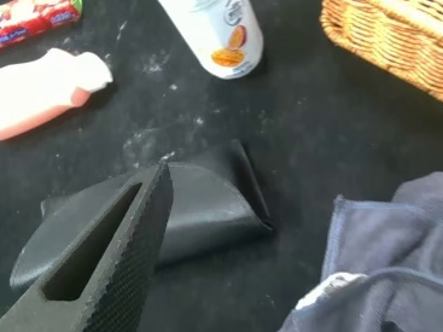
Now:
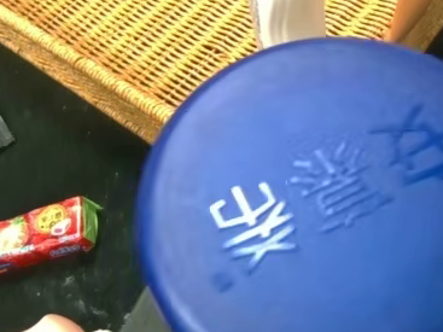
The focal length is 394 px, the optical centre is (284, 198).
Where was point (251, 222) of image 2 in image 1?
out of view
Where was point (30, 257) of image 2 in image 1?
[38, 23]
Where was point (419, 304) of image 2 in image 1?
out of view
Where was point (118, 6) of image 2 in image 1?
out of view
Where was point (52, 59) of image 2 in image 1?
out of view
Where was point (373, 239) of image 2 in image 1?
out of view
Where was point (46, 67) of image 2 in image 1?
out of view
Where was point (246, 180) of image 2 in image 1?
out of view
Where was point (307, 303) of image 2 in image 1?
out of view
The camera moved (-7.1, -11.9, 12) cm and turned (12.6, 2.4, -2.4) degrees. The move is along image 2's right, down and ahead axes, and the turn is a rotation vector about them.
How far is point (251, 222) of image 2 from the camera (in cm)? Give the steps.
Match in image 1: out of view, so can't triangulate
Depth ≈ 5.6 cm
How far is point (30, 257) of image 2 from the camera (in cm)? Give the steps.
Match in image 1: (38, 23)
Lens distortion: small
With the camera's turn undone = (38, 23) rotated by (-12.6, -2.4, 2.4) degrees = (39, 106)
Disparity in y = 106 - 257 = -151 px
Pixels from centre = 106 - 198 = -92 px
Depth = (focal length · move down - pixels from centre · move ahead) / disparity = (394 · (-11.9) - (-92) · 12) / (-151) = (-4688.6 - (-1104)) / (-151) = -3584.6 / (-151) = 23.7 cm
